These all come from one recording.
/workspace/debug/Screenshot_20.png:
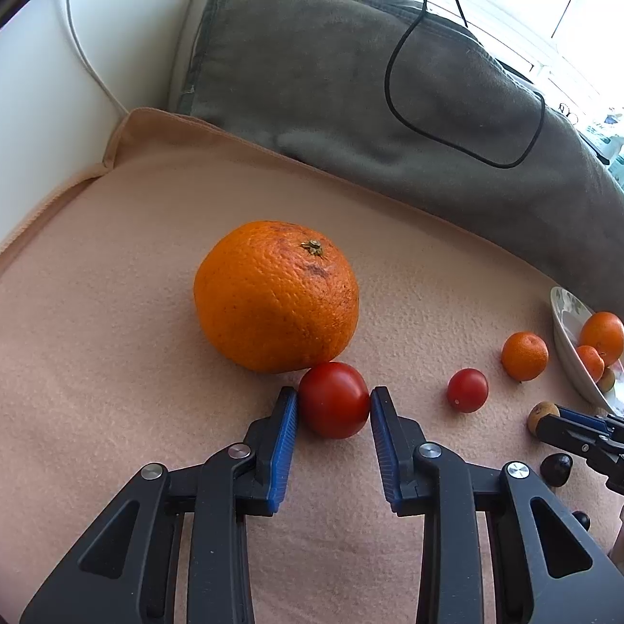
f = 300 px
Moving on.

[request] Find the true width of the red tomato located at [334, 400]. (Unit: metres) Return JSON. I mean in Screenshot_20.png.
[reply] {"result_m": 0.028}
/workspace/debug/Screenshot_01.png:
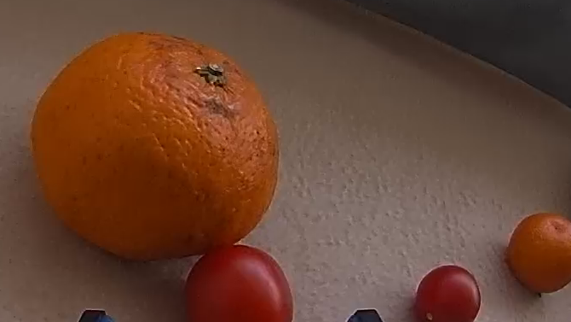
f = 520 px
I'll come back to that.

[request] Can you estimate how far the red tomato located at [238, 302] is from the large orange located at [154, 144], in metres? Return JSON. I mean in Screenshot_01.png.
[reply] {"result_m": 0.046}
